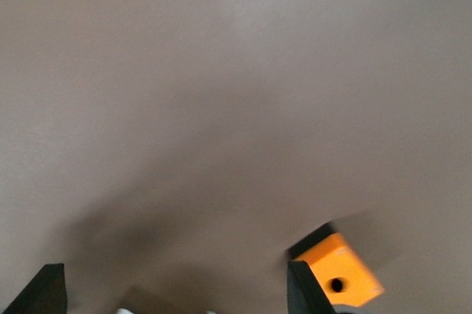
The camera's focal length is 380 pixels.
Operator: Lateral shift needed to align the end effector with the cube located at (x=337, y=269) (centimeters)?
Robot: 17.4 cm right
Operator: if the hand moves 10 cm straight ahead, does it still fall short of the cube located at (x=337, y=269)
Answer yes or no.
Robot: Yes
Operator: From the hand camera, give the cube located at (x=337, y=269)'s vertical offset from the gripper centerline. [centimeters]
Robot: 13.6 cm down
